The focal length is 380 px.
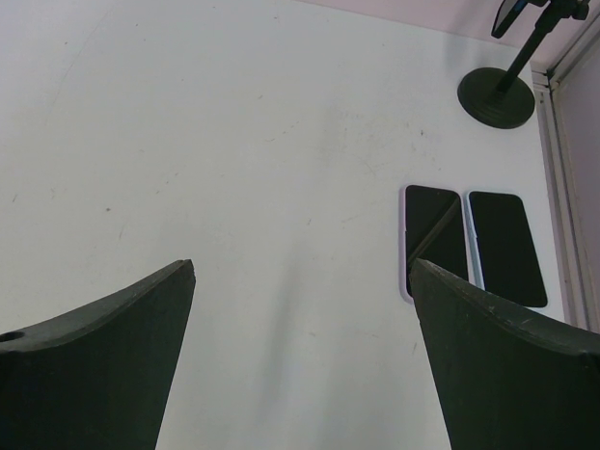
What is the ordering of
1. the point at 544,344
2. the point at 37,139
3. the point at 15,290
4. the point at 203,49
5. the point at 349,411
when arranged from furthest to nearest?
the point at 203,49
the point at 37,139
the point at 15,290
the point at 349,411
the point at 544,344

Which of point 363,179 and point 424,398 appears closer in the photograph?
point 424,398

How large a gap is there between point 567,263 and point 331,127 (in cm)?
34.4

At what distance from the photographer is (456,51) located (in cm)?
60.0

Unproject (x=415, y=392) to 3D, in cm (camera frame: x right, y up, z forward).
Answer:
(11.2, -16.3, 36.2)

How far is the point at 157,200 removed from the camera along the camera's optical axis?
1.424ft

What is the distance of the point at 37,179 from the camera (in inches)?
17.07

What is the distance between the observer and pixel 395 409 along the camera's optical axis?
354mm

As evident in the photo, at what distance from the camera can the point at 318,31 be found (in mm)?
592

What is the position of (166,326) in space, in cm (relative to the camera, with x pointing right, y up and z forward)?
(-4.3, -3.3, 12.1)

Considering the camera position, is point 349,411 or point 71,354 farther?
point 349,411

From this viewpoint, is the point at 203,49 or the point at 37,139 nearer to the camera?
the point at 37,139

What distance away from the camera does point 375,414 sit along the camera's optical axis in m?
0.35

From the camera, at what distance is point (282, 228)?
0.43 metres

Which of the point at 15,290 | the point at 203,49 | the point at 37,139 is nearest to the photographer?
the point at 15,290

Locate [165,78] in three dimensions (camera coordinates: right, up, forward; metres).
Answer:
(-0.186, 0.203, 0.521)

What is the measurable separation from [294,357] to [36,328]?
0.31 metres

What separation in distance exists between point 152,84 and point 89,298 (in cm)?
29.9

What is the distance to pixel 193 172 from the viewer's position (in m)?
0.46

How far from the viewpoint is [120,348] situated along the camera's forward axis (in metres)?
0.09

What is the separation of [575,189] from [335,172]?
0.35m

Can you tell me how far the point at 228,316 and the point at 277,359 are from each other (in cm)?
6.5

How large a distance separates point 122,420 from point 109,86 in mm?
521
